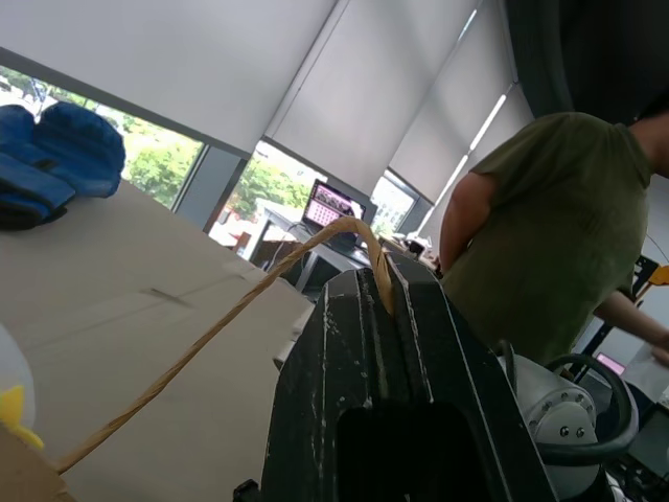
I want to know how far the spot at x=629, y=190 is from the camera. Roughly 855 millimeters.
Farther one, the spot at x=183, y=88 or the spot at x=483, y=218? The spot at x=183, y=88.
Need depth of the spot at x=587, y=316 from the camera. Roughly 914 millimeters.
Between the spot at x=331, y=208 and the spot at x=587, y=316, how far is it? Roughly 1175 millimeters.
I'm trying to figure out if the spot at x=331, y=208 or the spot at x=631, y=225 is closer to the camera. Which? The spot at x=631, y=225.
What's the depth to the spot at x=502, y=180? Roughly 850 millimeters.
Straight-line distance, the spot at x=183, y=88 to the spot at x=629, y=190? Roughly 1127 millimeters.
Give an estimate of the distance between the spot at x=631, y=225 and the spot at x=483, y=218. Roughly 311 millimeters.
